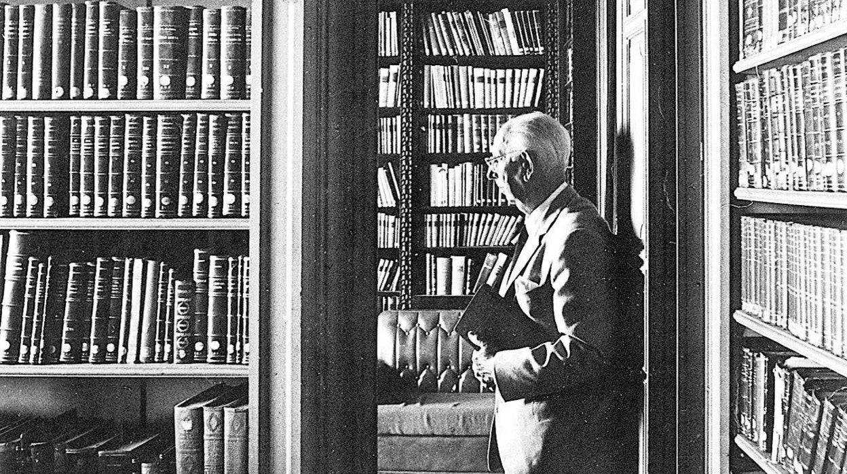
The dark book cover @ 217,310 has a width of 0.04 meters.
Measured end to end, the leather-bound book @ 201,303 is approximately 0.25 meters.
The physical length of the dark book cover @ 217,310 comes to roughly 0.24 meters.
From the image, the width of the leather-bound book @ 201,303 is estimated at 0.03 meters.
